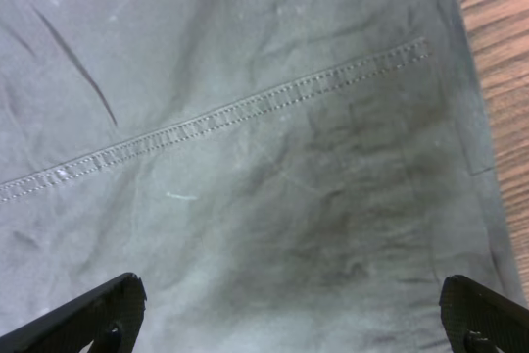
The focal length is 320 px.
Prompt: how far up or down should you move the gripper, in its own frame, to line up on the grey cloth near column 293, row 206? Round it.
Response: Down by 1 inch.

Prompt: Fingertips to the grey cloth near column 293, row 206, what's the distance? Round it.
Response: 4 inches.

